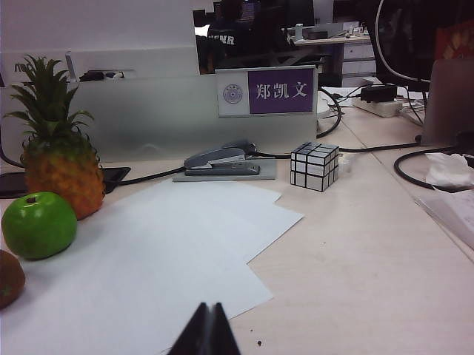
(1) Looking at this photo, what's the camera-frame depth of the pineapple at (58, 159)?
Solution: 441 mm
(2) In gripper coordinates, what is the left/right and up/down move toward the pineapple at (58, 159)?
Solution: left 236 mm, down 130 mm
